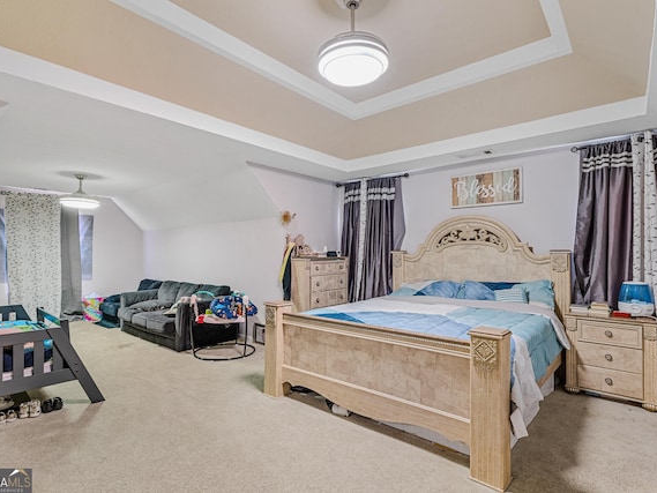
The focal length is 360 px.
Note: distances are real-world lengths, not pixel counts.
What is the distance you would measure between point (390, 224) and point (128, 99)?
3327mm

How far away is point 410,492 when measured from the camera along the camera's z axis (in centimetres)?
186

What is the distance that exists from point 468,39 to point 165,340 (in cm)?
472

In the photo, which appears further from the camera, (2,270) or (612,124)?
(2,270)

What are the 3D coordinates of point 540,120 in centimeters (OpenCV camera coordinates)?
(196, -116, 332)

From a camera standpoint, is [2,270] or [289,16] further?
[2,270]

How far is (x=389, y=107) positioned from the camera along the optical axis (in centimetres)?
373

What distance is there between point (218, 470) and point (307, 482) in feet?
1.71

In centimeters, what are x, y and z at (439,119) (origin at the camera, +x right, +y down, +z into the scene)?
(114, -131, 370)

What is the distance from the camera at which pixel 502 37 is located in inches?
106

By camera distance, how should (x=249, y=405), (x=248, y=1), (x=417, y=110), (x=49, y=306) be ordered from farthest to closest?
1. (x=49, y=306)
2. (x=417, y=110)
3. (x=249, y=405)
4. (x=248, y=1)

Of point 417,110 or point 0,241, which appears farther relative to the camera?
point 0,241

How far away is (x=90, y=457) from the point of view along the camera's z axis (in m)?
2.18

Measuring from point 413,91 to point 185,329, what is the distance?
12.6 feet

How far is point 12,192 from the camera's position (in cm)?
579

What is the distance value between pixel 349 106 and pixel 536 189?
7.24 feet

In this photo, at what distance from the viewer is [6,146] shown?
11.9 feet

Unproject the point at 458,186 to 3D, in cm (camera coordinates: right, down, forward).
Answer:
(160, -74, 439)

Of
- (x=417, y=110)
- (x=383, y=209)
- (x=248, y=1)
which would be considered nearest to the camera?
(x=248, y=1)

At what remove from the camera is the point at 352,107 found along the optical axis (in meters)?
3.90

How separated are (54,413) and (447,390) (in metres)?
2.94

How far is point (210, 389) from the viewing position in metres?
3.26

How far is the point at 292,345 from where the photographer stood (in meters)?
3.01
